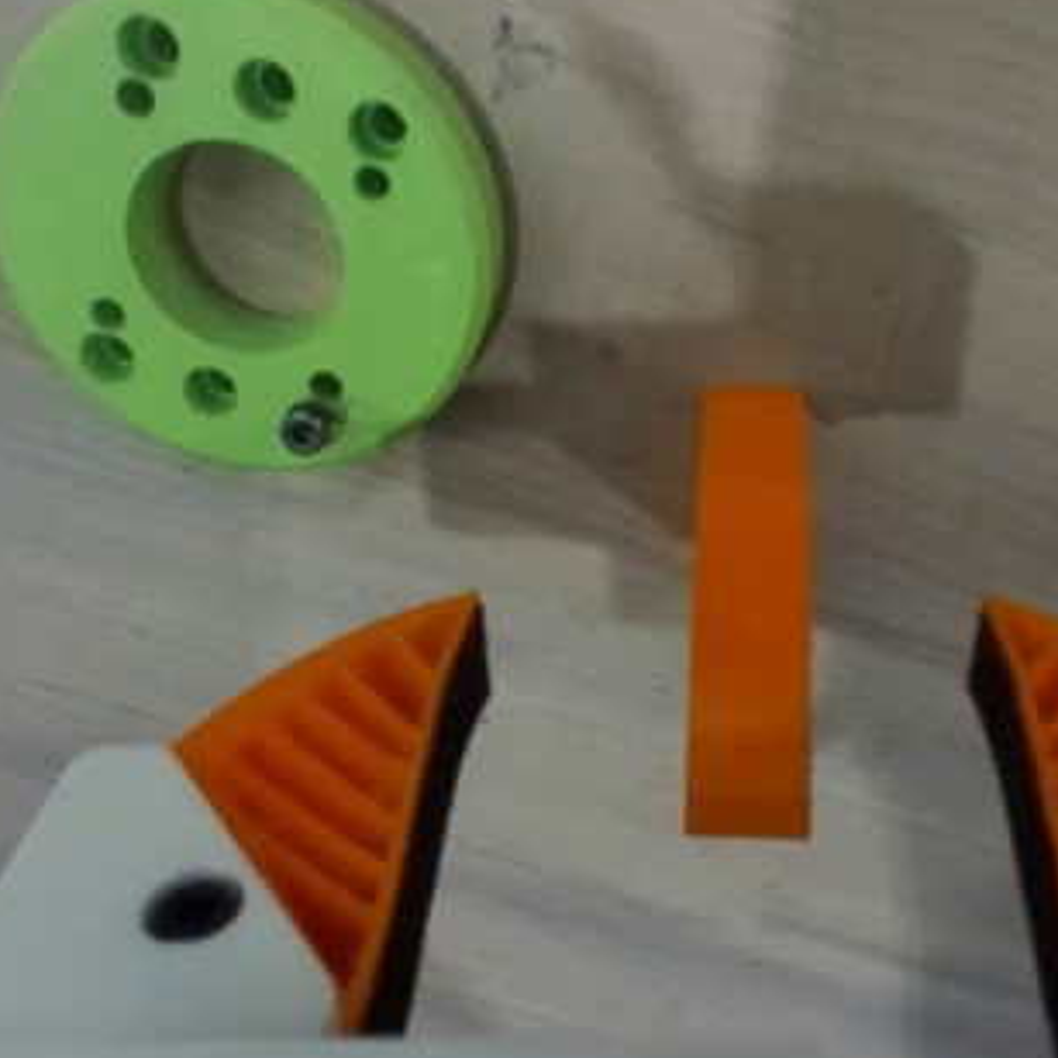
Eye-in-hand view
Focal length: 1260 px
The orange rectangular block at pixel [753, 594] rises 8.8 centimetres from the tabletop.
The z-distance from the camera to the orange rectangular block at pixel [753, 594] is 20.4 centimetres.
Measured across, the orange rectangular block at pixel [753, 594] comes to 1.9 centimetres.
